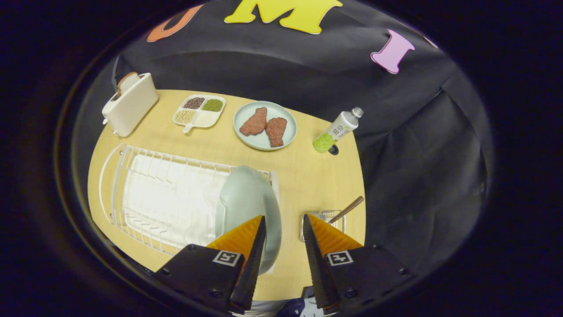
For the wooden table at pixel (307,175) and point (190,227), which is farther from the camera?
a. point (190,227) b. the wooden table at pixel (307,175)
b

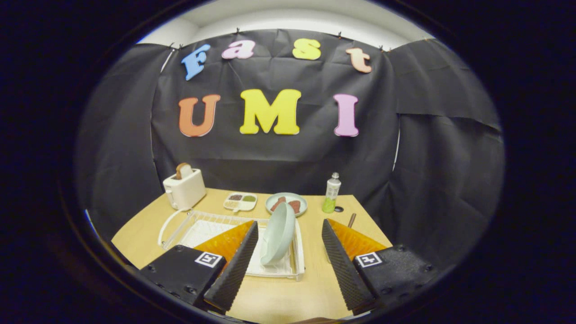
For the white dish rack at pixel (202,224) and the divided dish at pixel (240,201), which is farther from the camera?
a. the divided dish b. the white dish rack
a

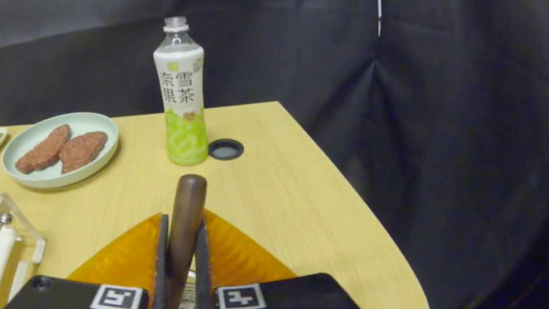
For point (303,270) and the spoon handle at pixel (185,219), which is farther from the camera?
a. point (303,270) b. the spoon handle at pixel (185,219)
a

